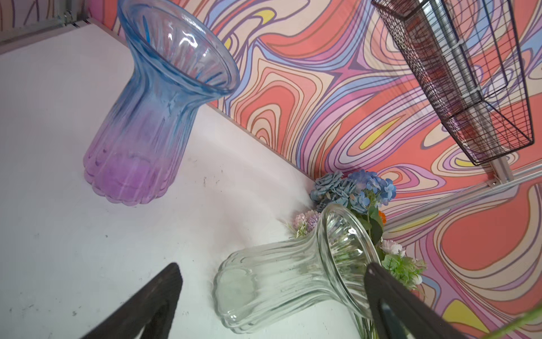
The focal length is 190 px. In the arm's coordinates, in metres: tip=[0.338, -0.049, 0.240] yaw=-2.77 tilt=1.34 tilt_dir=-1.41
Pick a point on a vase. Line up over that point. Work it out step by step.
Vase: at (132, 172)
Where the gripper would land: (138, 328)
Offset right in the picture ≈ -0.083 m
Offset up in the picture ≈ 0.118 m
Picture right, in the arm's axes = (cos(yaw), sin(yaw)) = (cos(-2.77), sin(-2.77)) = (-0.932, -0.363)
Picture up, in the arm's axes = (-sin(yaw), cos(yaw)) = (0.363, -0.932)
Move = offset right × picture right + offset up × picture up = -0.083 × (-0.932, -0.363) + 0.118 × (0.363, -0.932) = (0.120, -0.080) m
Goal = tip + move = (0.338, -0.049) + (0.120, -0.080) = (0.458, -0.129) m
Distance to move = √(0.120² + (-0.080)²) = 0.144 m
Already lined up (within 0.02 m)? 0.144 ≥ 0.02, so no
